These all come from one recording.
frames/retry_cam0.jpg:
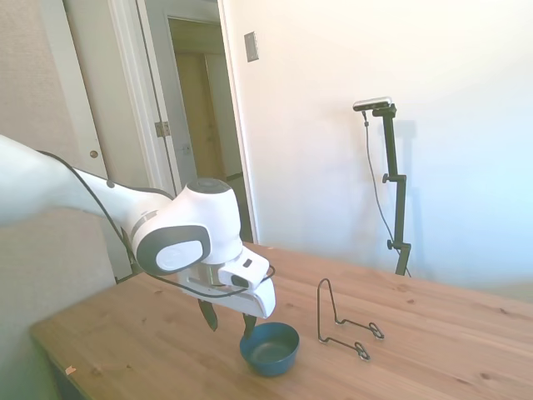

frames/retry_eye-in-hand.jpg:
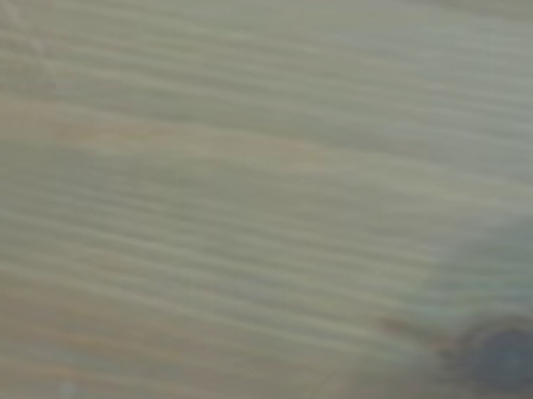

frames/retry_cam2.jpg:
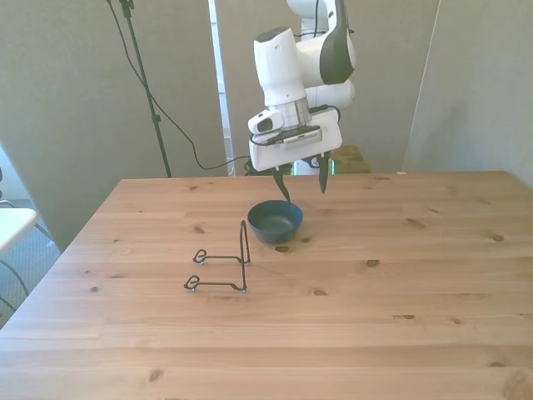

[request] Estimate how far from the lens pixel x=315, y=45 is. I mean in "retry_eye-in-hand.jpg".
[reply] Approximately 0.241m.
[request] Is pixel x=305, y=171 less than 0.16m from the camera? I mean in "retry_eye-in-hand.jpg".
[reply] nope
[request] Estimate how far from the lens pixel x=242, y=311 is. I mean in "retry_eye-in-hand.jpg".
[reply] Estimated at 0.230m.
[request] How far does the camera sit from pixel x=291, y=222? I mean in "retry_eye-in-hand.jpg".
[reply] Around 0.233m.
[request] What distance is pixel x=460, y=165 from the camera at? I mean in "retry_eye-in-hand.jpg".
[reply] About 0.233m.
